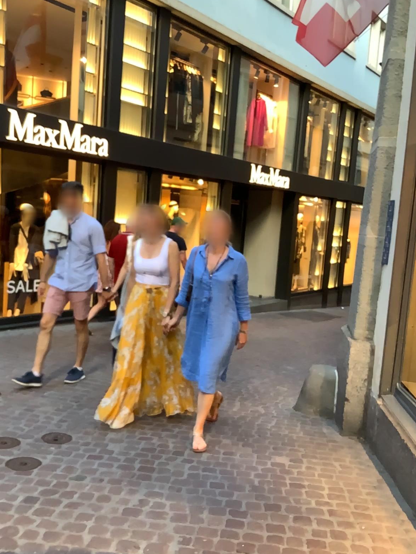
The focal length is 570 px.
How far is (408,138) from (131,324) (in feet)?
7.51

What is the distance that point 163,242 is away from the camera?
4.18m

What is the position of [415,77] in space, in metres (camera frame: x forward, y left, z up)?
(3.71, -1.34, 1.28)

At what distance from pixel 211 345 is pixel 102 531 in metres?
1.60

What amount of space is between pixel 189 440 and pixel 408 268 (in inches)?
73.5

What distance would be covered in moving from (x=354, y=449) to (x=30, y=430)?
2.21 metres

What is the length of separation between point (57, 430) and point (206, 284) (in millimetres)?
1420

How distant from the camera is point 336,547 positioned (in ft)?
8.42

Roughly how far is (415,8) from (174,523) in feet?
11.2

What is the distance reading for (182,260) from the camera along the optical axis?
4125 millimetres

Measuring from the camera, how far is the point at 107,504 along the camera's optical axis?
282 cm

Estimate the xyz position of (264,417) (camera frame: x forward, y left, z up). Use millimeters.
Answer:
(4452, -439, -1092)

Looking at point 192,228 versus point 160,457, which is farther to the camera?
point 192,228

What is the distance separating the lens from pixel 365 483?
334 cm

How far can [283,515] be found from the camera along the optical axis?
2.84 metres

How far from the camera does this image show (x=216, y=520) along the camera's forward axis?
2.73m

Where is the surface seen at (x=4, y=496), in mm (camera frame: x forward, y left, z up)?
(2824, 1019, -1101)

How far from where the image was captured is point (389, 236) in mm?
4034

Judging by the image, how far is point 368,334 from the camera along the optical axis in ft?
13.8
